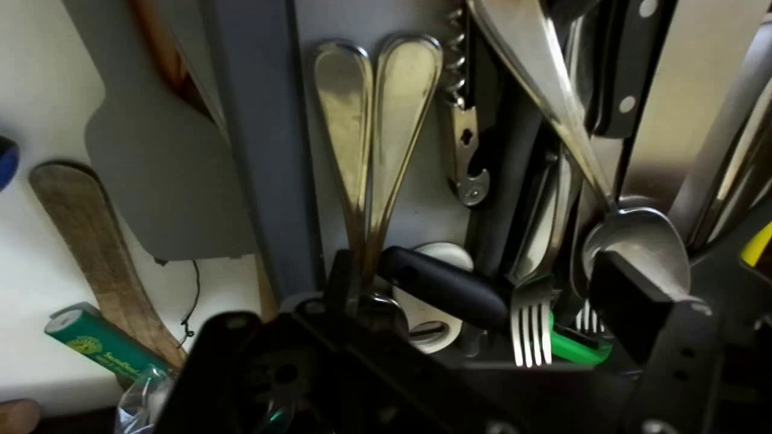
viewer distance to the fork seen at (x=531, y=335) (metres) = 0.255
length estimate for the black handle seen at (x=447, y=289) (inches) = 3.1
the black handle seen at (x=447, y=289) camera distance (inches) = 9.2
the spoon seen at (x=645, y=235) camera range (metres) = 0.229
